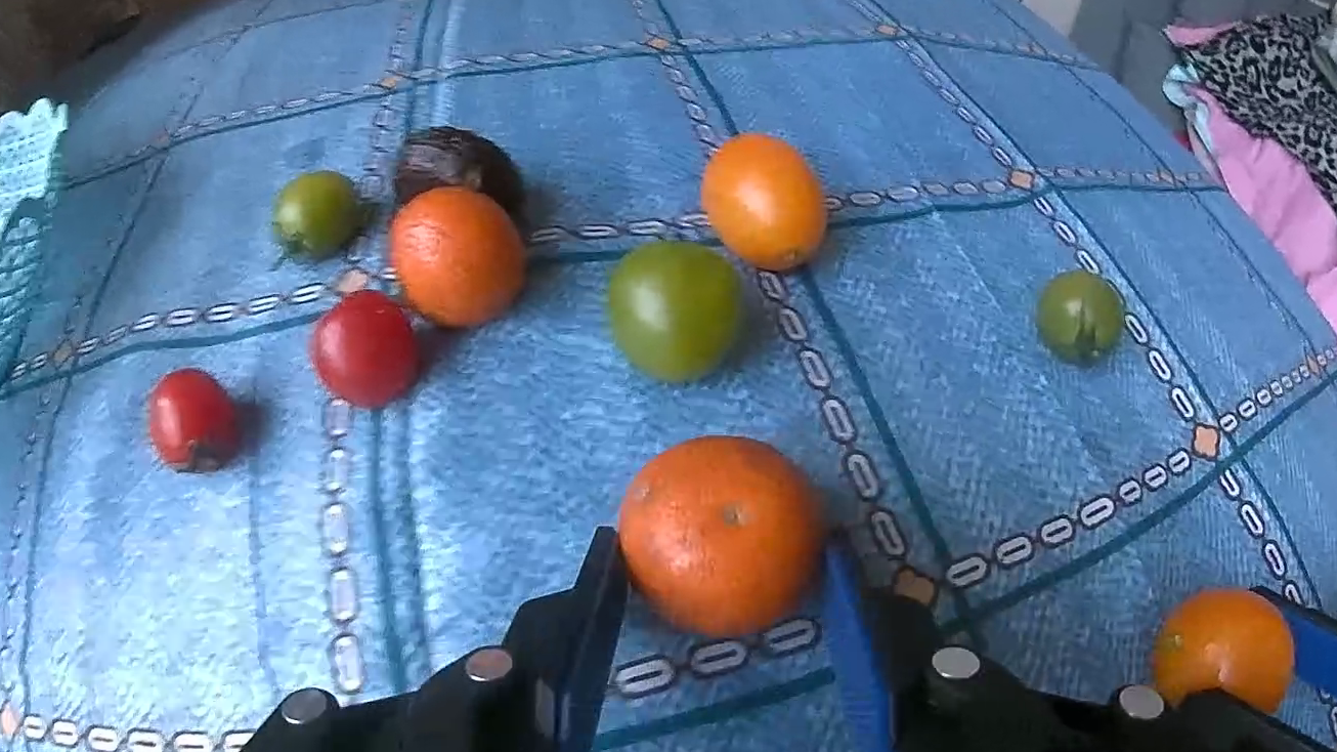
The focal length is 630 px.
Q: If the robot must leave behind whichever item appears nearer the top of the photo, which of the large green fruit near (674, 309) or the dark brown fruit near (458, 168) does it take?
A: the large green fruit
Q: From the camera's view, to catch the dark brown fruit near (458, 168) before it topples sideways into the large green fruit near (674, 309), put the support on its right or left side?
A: right
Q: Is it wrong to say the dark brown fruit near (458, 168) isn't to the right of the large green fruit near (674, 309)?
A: no
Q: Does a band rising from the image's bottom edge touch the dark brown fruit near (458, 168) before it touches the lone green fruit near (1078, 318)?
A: no
